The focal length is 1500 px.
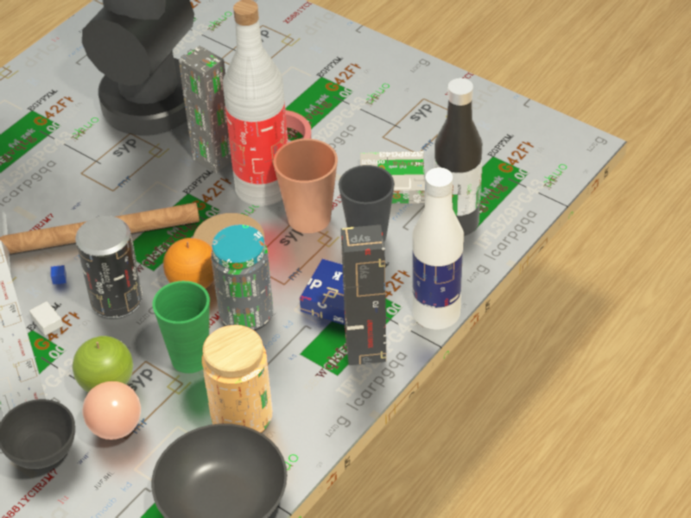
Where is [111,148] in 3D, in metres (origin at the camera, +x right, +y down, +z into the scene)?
(-0.326, -0.155, 2.090)

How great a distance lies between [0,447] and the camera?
1694 millimetres

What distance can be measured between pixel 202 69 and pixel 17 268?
0.35 metres

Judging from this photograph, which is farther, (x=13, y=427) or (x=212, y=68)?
(x=212, y=68)

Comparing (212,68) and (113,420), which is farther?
(212,68)

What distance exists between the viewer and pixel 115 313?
1864mm

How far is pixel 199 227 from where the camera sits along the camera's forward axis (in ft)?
6.47

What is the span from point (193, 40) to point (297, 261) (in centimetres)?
48.9

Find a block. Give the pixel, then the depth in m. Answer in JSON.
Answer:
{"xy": [58, 274], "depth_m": 1.904}

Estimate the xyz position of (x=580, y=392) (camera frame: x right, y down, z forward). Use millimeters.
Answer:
(442, 251, 2813)

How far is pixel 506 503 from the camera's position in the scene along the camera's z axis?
264.9cm

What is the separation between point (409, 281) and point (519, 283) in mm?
1137

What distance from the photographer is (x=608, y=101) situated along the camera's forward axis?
3375mm

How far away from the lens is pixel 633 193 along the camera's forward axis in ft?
10.40

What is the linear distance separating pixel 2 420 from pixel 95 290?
20.7 cm

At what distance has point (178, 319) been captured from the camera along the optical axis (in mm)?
1806

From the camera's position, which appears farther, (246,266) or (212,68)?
(212,68)

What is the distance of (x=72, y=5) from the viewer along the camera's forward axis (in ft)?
12.07
